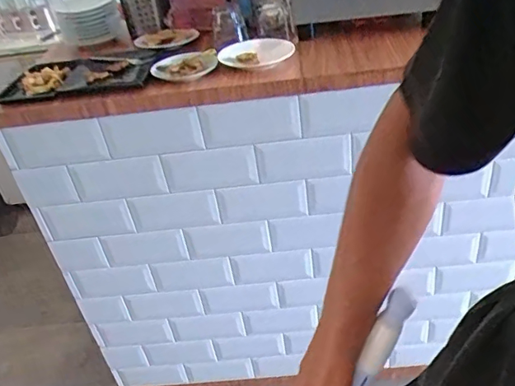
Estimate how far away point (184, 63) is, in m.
1.02
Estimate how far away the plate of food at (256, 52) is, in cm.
103.6
